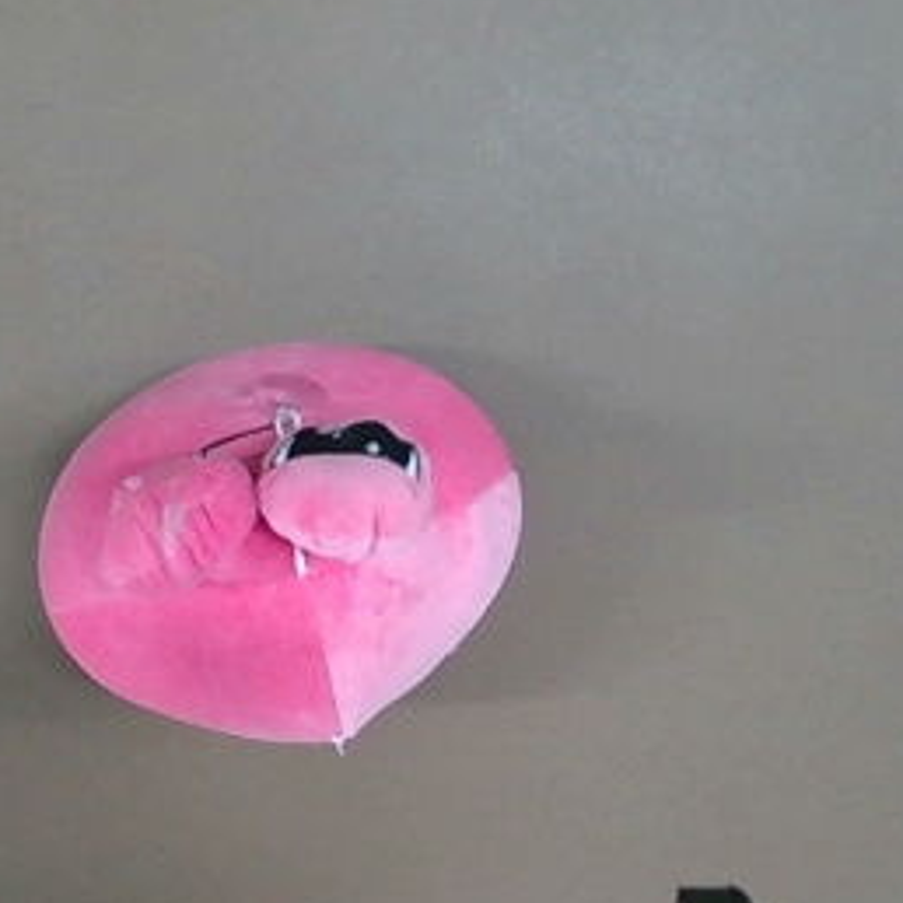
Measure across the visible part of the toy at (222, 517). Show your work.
Actual size: about 17.0 cm
Edge pixels: (62, 472), (493, 595)
Size in pixels = sqrt((493 - 62)^2 + (595 - 472)^2) = 448 px
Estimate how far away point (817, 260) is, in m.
0.590
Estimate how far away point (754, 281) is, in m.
0.591
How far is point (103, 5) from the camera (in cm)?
58.2
